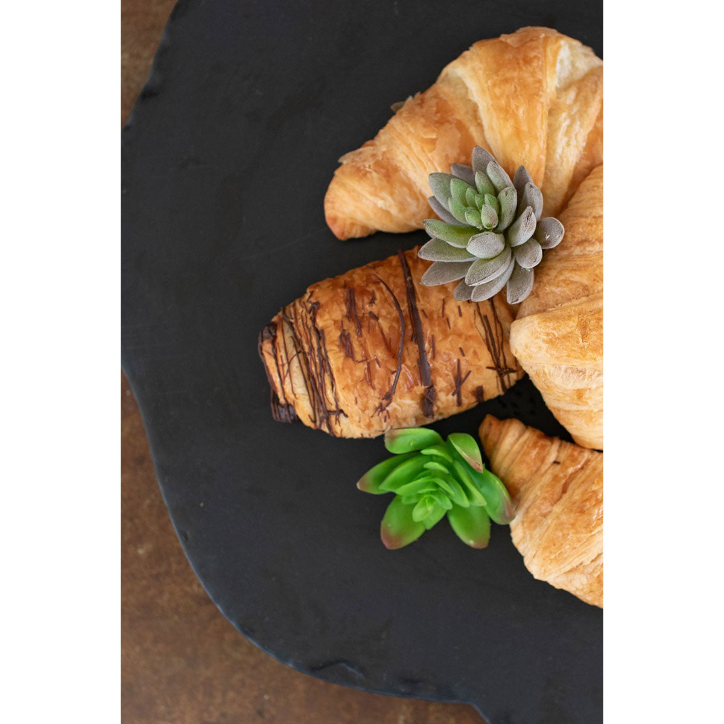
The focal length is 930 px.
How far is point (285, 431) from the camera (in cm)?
45.6
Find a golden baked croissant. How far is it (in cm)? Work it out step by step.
Pixel: (569, 319)
Edge pixels: (573, 438), (590, 171)
Size in pixels = sqrt((590 - 573)^2 + (438 - 171)^2) = 268 px
Real size ≈ 11.1 cm
Depth = focal length * real size / size in pixels = 930 * 11.1 / 268 = 38.5 cm
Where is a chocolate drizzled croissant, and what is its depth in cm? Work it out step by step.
Pixel: (385, 350)
Edge pixels: (263, 361), (507, 341)
Size in pixels = sqrt((507 - 263)^2 + (361 - 341)^2) = 245 px
Real size ≈ 10.7 cm
Depth = focal length * real size / size in pixels = 930 * 10.7 / 245 = 40.6 cm
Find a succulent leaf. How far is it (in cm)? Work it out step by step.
Pixel: (379, 475)
Edge pixels: (361, 490), (411, 454)
Size in pixels = sqrt((411 - 361)^2 + (490 - 454)^2) = 62 px
Real size ≈ 2.8 cm
Depth = focal length * real size / size in pixels = 930 * 2.8 / 62 = 42.0 cm
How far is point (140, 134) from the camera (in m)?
0.462
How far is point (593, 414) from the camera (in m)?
0.396
